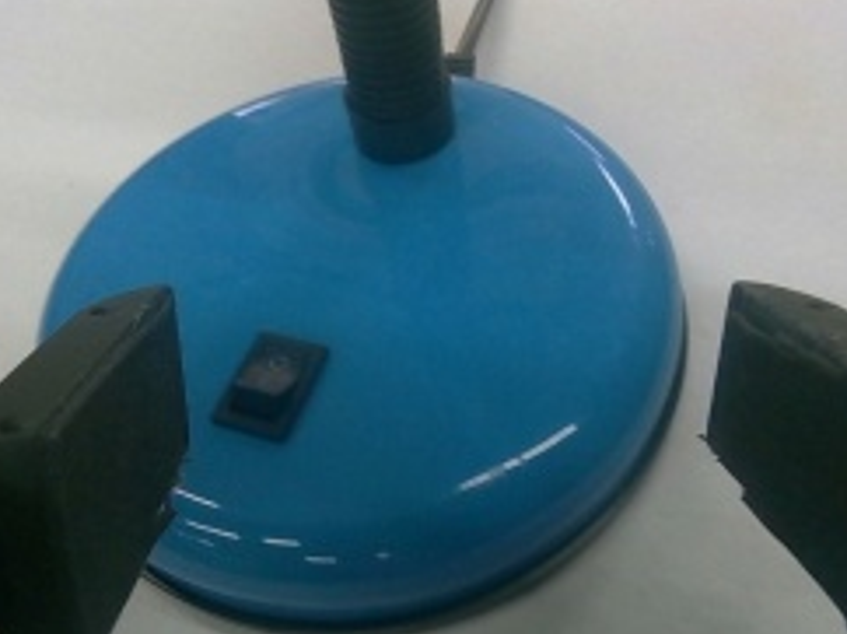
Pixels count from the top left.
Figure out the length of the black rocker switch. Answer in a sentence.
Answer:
The longest visible dimension of the black rocker switch is 2.0 cm.
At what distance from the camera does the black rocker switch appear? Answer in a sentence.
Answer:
From where the picture was taken, the black rocker switch is about 13.5 cm away.
